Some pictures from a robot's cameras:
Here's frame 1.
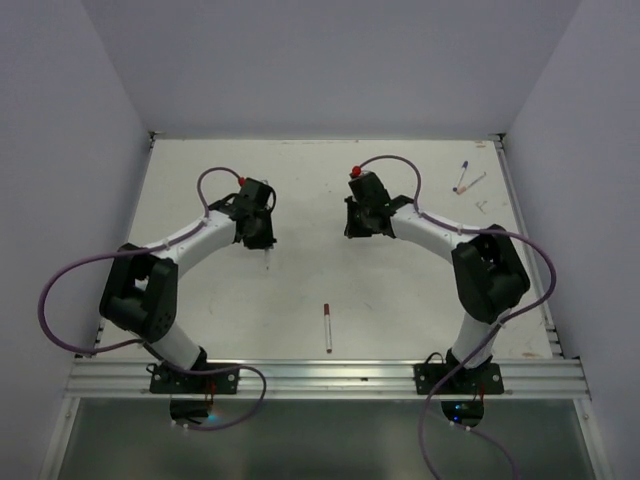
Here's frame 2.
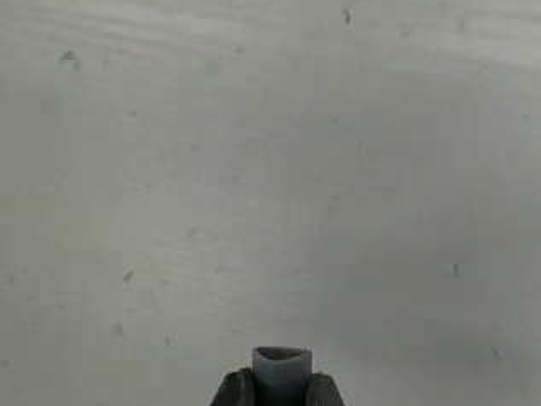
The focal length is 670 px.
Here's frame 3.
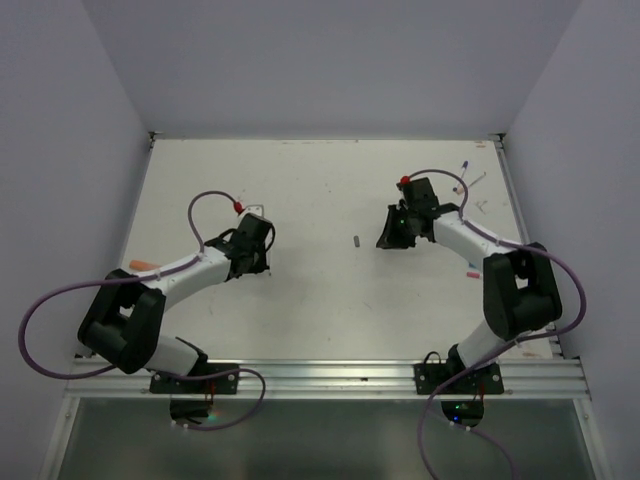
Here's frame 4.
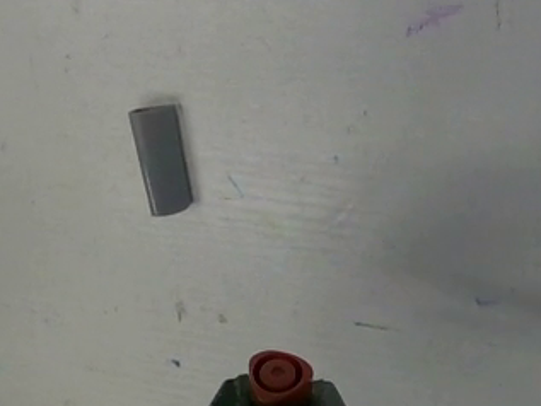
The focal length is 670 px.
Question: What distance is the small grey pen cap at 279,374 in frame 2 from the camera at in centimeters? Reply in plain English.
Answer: The scene depth at the small grey pen cap at 279,374 in frame 2 is 12.9cm.

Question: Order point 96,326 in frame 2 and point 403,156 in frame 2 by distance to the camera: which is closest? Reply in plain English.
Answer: Of point 96,326 in frame 2 and point 403,156 in frame 2, the one in front from the camera's view is point 403,156 in frame 2.

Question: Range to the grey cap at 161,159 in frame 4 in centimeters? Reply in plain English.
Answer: The scene depth at the grey cap at 161,159 in frame 4 is 19.1cm.

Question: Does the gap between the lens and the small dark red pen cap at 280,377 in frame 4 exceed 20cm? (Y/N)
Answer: N.

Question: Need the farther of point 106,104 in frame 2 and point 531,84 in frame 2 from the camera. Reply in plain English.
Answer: Between point 531,84 in frame 2 and point 106,104 in frame 2, the one that lies farther from the camera is point 106,104 in frame 2.

